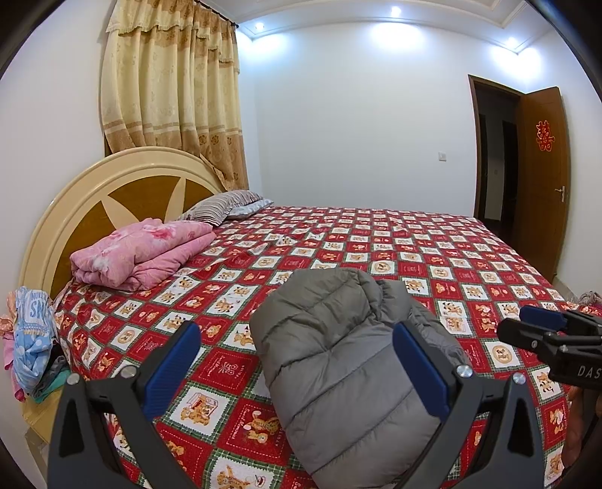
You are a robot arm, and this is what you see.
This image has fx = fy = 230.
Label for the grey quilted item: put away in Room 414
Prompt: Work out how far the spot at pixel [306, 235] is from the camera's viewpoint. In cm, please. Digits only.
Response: 100.2

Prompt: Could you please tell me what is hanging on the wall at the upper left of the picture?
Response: It is a yellowish-beige curtain.

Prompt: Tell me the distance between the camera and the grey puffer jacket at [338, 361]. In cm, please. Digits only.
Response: 25.6

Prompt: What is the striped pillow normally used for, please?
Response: Resting one's head

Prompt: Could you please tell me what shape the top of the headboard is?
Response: A rounded arch

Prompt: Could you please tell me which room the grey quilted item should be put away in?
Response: It should be put away in Room 414.

